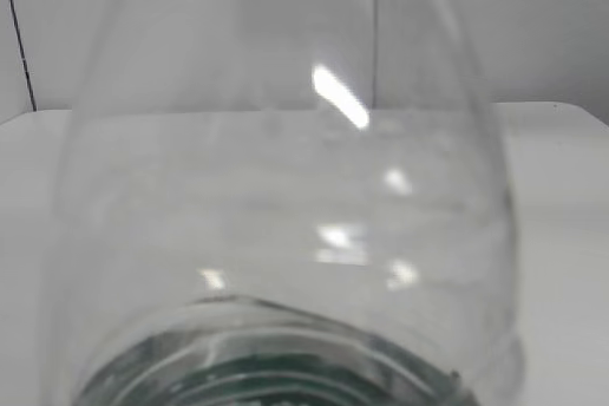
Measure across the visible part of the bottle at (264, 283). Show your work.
True size ~ 24.3 cm
Opposite edges: (44, 283), (516, 283)
Apparent size = 516 - 44 = 472 px
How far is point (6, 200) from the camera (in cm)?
42.6
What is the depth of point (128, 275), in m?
0.309
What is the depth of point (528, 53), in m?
0.610
